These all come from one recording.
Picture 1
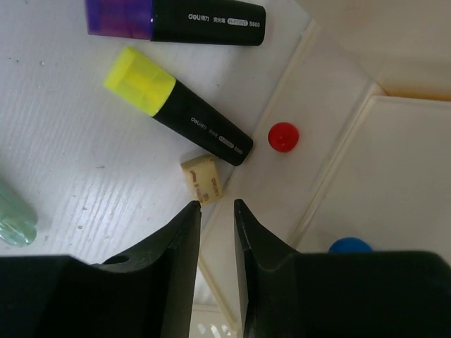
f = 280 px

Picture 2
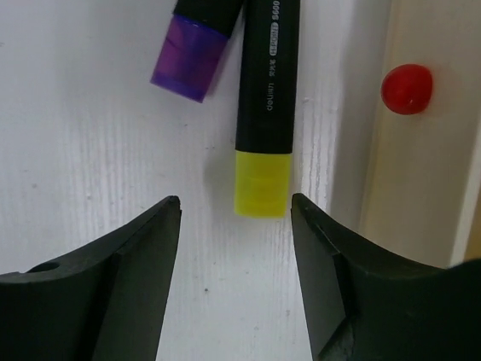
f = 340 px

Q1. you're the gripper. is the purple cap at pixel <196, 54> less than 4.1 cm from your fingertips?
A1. Nope.

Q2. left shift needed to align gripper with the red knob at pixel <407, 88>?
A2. Nope.

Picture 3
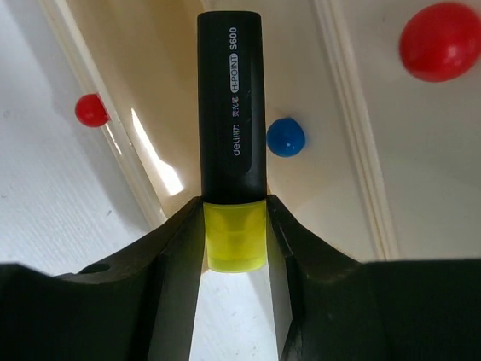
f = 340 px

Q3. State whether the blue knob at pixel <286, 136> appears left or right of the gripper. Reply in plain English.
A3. Relative to the end effector, the blue knob at pixel <286, 136> falls on the right.

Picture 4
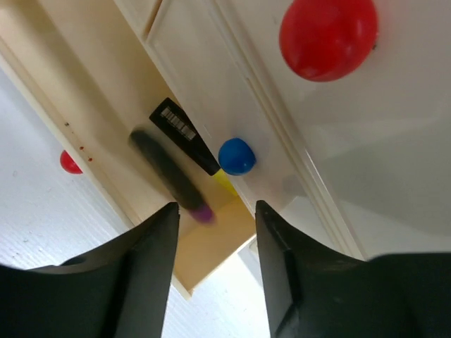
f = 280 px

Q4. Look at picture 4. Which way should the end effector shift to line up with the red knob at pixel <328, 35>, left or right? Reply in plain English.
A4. The lateral correction needed for the red knob at pixel <328, 35> is to the right.

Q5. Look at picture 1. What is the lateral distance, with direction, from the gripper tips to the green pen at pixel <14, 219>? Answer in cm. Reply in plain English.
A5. The off-center distance of the green pen at pixel <14, 219> from the gripper centerline is 11.2 cm to the left.

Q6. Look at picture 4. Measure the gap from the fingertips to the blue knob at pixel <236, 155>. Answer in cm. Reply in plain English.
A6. The blue knob at pixel <236, 155> is located 3.1 cm from the end effector's fingertips.

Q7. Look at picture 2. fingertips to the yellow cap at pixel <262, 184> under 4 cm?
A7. Yep.

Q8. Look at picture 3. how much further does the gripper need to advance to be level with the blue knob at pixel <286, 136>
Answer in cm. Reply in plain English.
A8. For the fingertips to be even with the blue knob at pixel <286, 136>, the arm must advance 3.0 cm.

